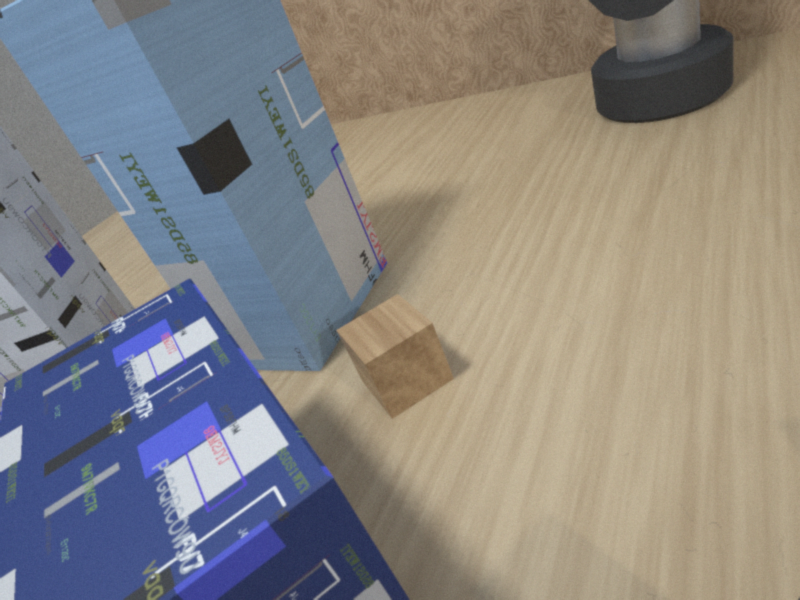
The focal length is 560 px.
> Looking at this photo, what's the depth of the cube at (396, 354)? Give it in centimetres.
21.3 centimetres
> Of the surface at (297, 319) and the surface at (281, 503), which lies nearer to the camera?
the surface at (281, 503)
> What's the camera's distance to the surface at (361, 301)? Give it in centimetres.
30.0 centimetres
> Could you work out the distance between the surface at (93, 475) and the cube at (396, 354)? Give it in centimetres.
11.2 centimetres
> Could you tell me how far apart the surface at (297, 319) and the surface at (432, 213) really are? Give it in centimetres.
14.5 centimetres
> How far is the surface at (84, 181) from the surface at (361, 301)? Give it in centimetres.
369.5 centimetres
> The surface at (281, 503) from the surface at (328, 143), distance? Give it in centimetres.
21.2 centimetres
